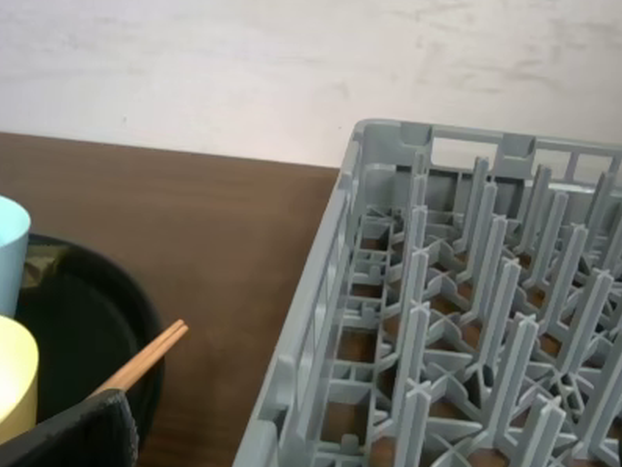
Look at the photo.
Would you say the spot at (x=364, y=331) or the spot at (x=204, y=232) is farther from the camera? the spot at (x=204, y=232)
Depth to the spot at (x=122, y=157), please. In inches, please. 25.0 inches
What depth does the camera see the spot at (x=331, y=110) at? In inches, please. 23.6 inches
From the camera, how far is the spot at (x=574, y=50)? In inches, please. 20.5 inches
Find the depth of the spot at (x=414, y=155). In inches, please. 18.8 inches
